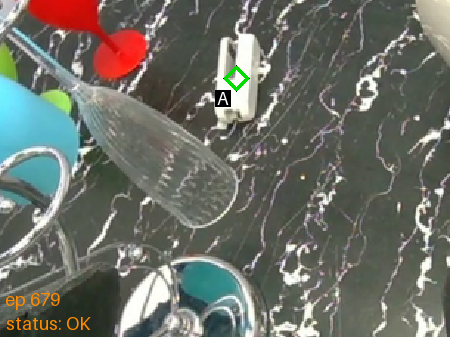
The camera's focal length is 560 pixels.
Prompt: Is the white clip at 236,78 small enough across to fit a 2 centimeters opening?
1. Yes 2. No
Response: 2. No

